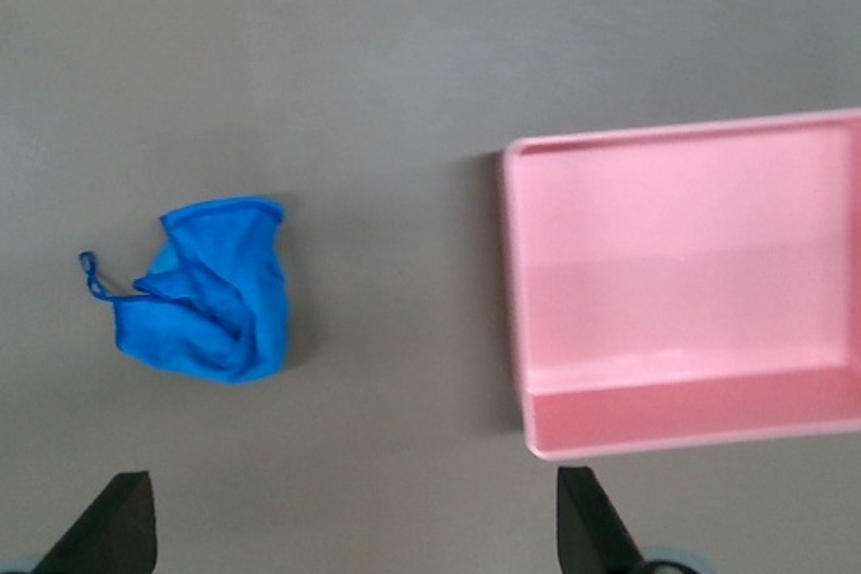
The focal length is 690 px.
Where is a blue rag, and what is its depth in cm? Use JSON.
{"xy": [207, 318], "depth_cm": 58.6}
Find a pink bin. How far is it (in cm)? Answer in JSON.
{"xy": [733, 281], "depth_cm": 59.9}
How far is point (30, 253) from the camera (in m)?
0.59
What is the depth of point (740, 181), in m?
0.59
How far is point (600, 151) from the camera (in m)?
0.58
